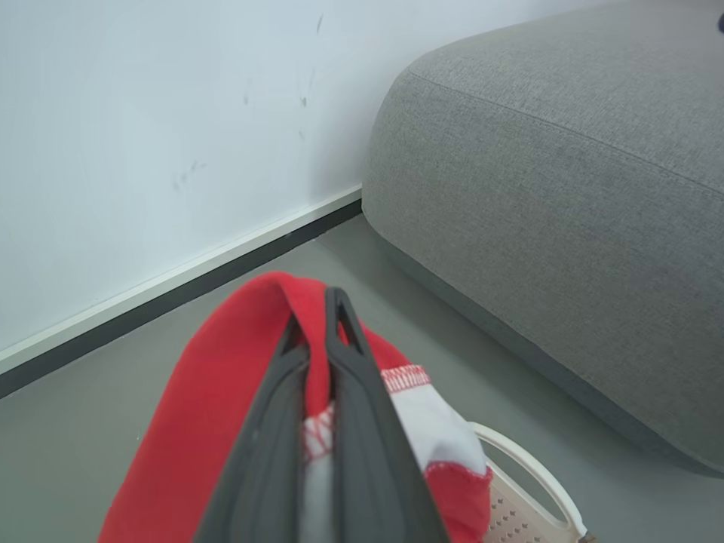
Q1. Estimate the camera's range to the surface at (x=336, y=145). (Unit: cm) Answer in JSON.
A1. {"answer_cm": 61.0}

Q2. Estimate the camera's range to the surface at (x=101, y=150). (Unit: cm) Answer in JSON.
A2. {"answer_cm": 36.5}

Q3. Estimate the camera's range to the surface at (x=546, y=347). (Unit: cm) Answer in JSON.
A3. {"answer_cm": 42.5}

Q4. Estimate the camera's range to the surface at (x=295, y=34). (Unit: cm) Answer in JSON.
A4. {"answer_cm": 45.7}

